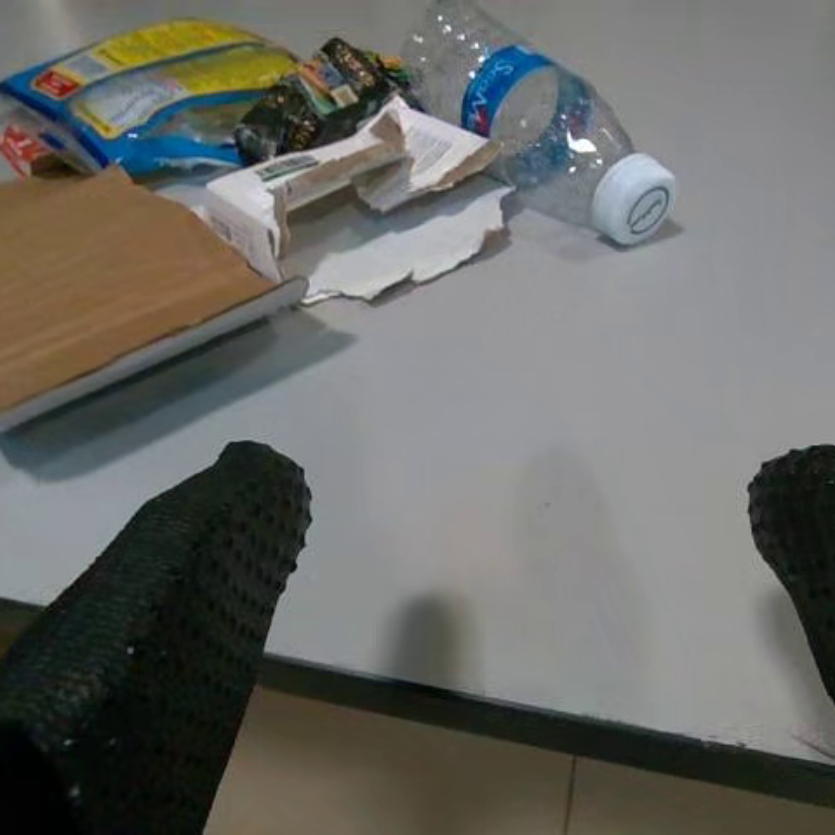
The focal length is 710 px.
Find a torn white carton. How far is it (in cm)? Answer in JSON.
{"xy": [320, 216], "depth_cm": 28.2}
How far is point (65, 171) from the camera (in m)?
0.34
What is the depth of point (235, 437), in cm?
20.0
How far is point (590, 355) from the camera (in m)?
0.22
